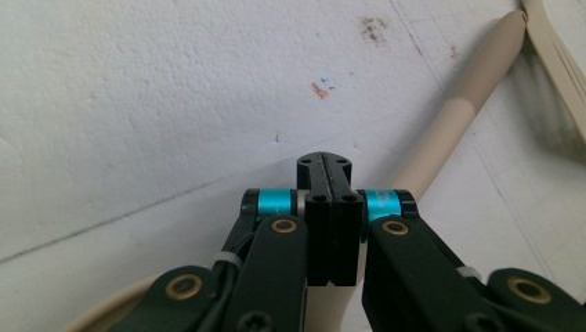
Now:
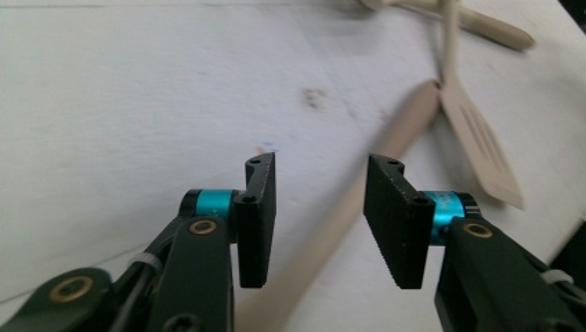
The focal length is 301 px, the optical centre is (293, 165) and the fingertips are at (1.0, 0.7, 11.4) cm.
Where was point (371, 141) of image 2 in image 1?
[441, 83]
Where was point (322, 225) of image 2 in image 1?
[390, 176]
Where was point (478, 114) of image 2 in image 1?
[569, 55]
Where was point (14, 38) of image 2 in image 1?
out of view
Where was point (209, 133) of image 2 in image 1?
[256, 66]
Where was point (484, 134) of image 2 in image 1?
[580, 80]
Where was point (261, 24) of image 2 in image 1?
out of view
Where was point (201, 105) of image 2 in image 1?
[244, 33]
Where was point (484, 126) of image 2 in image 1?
[578, 71]
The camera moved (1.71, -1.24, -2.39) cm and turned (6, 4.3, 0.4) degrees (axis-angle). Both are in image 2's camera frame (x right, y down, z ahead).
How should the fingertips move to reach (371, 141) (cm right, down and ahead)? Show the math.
Match in image 1: (441, 83)
Lens distortion: small
With the camera's turn undone = (441, 83) rotated by (-6, -4.3, -0.4) degrees = (411, 117)
Disparity in x = 411 - 371 = 40 px
Pixels from centre = 411 - 293 = 118 px
Depth = (focal length * move right - pixels from centre * move ahead) / disparity = (301 * 1.71 - 118 * (-2.39)) / 40 = (514.71 - (-282.02)) / 40 = 796.73 / 40 = 19.9 cm
Right of the camera = (x - centre x) * depth / focal length = (371 - 293) * 19.9 / 301 = 5.2 cm
Down from the camera = (y - centre y) * depth / focal length = (141 - 165) * 19.9 / 301 = -1.6 cm
From the fingertips = (right, down, depth) - fingertips = (5.2, -1.6, 19.9) - (1.0, 0.7, 11.4) = (4.2, -2.3, 8.5) cm
Is that point where the fingertips would close? no
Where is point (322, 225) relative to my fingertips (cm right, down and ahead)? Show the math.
Match in image 1: (390, 176)
Lens distortion: small
With the camera's turn undone = (390, 176) rotated by (-6, -4.3, -0.4) degrees = (367, 207)
Disparity in x = 367 - 322 = 45 px
Pixels from centre = 367 - 293 = 74 px
Depth = (focal length * move right - pixels from centre * move ahead) / disparity = (301 * 1.71 - 74 * (-2.39)) / 45 = (514.71 - (-176.86)) / 45 = 691.57 / 45 = 15.4 cm
Right of the camera = (x - centre x) * depth / focal length = (322 - 293) * 15.4 / 301 = 1.5 cm
Down from the camera = (y - centre y) * depth / focal length = (225 - 165) * 15.4 / 301 = 3.1 cm
From the fingertips = (right, down, depth) - fingertips = (1.5, 3.1, 15.4) - (1.0, 0.7, 11.4) = (0.5, 2.4, 4.0) cm
Is that point where the fingertips would close? no
